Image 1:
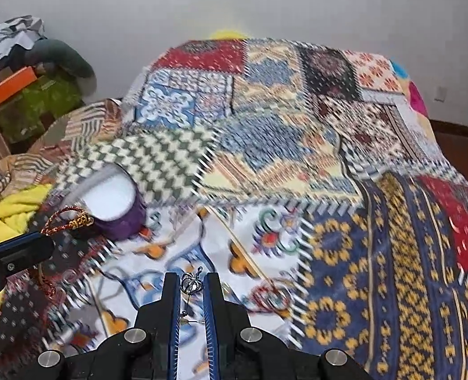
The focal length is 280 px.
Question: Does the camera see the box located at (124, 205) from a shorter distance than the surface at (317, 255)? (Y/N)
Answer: N.

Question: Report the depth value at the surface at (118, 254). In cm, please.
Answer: ~25.8 centimetres.

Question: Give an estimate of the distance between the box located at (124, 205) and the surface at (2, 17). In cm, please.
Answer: ~204.1 centimetres.

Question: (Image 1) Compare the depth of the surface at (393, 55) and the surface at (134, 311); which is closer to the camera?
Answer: The surface at (134, 311).

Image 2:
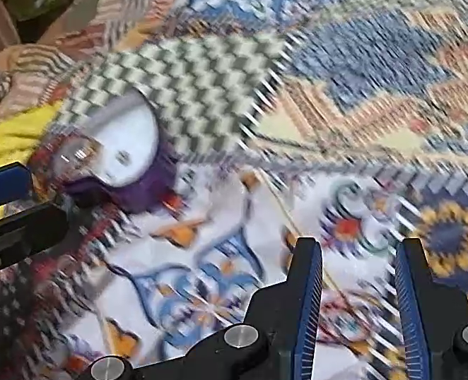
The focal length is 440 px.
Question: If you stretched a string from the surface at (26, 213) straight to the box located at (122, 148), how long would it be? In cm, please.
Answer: ~17.2 centimetres.

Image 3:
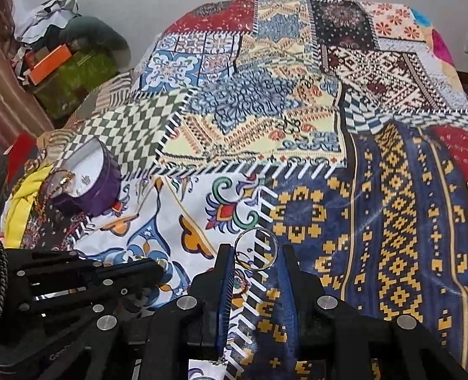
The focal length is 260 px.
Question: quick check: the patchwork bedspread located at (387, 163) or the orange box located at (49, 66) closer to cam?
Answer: The patchwork bedspread.

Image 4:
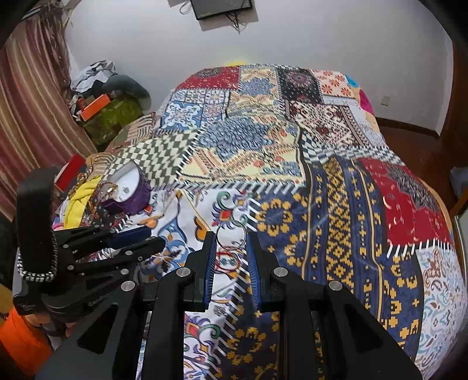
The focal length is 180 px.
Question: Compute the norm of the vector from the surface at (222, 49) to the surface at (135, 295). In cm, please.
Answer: ~146.4 centimetres.

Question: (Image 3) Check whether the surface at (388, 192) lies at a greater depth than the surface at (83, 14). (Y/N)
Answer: N.

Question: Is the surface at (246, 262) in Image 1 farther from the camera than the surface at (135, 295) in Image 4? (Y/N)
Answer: Y.

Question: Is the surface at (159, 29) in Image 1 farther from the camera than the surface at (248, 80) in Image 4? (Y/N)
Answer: Y.

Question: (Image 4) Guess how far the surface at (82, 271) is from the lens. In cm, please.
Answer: ~10.1 centimetres.

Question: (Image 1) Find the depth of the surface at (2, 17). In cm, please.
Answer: ~110.2 centimetres.

